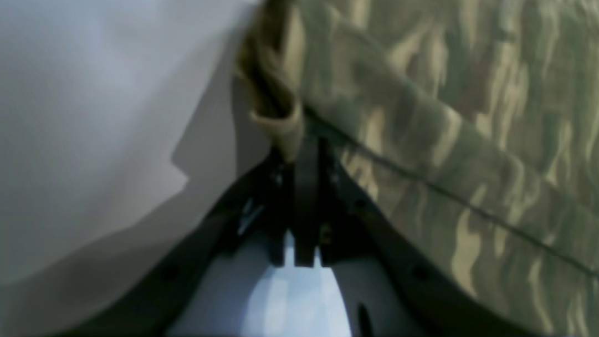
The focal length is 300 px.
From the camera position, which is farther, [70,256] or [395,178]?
[395,178]

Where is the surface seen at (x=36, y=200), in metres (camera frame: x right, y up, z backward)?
(-0.081, -0.010, -0.091)

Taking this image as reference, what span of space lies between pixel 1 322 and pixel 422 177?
0.169 meters

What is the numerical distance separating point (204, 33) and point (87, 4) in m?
0.038

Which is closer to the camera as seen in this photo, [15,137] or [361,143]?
[15,137]

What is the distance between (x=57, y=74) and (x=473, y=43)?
211 millimetres

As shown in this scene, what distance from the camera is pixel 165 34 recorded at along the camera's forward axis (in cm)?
11.0

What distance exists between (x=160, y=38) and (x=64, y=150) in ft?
0.165

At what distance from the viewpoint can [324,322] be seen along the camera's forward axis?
0.127 meters

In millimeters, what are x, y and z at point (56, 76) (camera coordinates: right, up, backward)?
(-78, 29, -96)

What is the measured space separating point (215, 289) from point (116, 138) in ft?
0.215

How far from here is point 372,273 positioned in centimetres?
7.1

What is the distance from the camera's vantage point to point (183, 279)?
0.061 m

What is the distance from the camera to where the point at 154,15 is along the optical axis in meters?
0.110

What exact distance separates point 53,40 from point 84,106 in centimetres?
2.3

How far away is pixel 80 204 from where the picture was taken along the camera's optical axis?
95mm

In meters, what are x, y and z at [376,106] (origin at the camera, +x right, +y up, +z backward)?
(0.036, 0.029, -0.143)

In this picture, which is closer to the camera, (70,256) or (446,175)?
(70,256)

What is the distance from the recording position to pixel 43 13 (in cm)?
9.6

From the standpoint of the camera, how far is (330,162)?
0.103 m

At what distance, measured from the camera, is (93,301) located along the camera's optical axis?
94 millimetres
